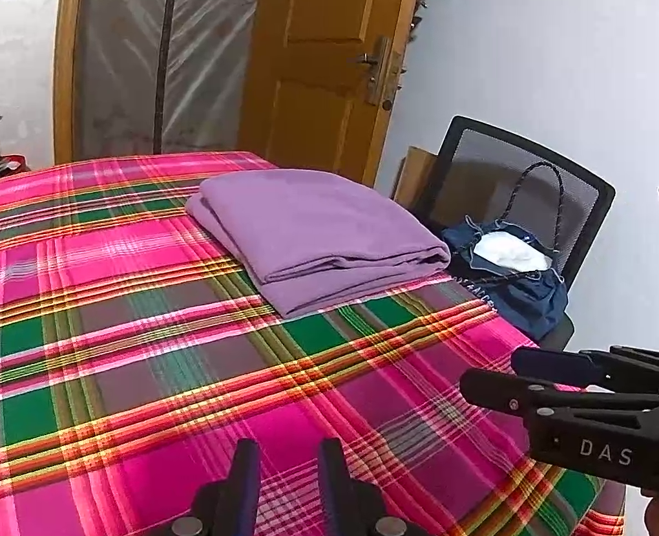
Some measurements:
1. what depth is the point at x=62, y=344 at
21.7cm.
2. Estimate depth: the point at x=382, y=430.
21.6cm.
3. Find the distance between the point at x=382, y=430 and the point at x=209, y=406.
10.2cm.
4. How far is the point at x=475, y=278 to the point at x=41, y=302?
72.0cm.
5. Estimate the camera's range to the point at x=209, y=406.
20.4cm.
